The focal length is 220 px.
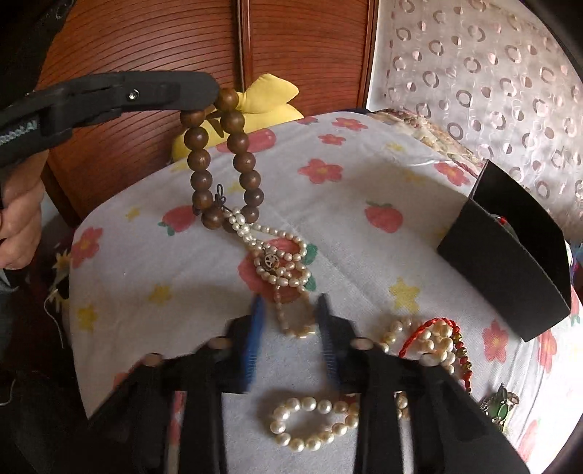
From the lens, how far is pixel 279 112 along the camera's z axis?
0.542 meters

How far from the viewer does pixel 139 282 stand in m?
0.139

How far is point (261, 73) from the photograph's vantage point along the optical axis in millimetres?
619

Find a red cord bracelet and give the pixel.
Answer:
[417, 332]

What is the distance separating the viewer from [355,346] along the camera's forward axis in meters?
0.077

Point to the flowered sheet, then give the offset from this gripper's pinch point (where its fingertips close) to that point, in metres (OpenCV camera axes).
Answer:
[146, 277], offset (-0.108, -0.013, 0.012)

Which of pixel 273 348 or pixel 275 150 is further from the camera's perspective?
pixel 275 150

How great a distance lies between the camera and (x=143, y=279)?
14.0 centimetres

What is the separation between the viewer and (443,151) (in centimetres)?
84.1

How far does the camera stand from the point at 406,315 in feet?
0.412

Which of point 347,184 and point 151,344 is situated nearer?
point 151,344

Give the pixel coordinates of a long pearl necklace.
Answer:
(281, 263)

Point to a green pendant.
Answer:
(504, 407)

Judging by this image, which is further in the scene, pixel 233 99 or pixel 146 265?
pixel 146 265

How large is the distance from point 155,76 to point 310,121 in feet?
0.940

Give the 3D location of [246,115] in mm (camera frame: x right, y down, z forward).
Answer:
(-120, -357, 531)

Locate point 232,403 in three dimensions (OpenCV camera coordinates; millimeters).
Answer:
(-31, 84, 95)

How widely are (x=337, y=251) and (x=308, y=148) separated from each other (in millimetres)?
150

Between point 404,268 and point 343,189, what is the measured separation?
0.305 feet

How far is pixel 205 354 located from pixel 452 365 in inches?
5.59

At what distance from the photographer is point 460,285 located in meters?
0.136

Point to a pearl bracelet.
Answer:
(310, 423)

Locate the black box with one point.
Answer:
[510, 277]
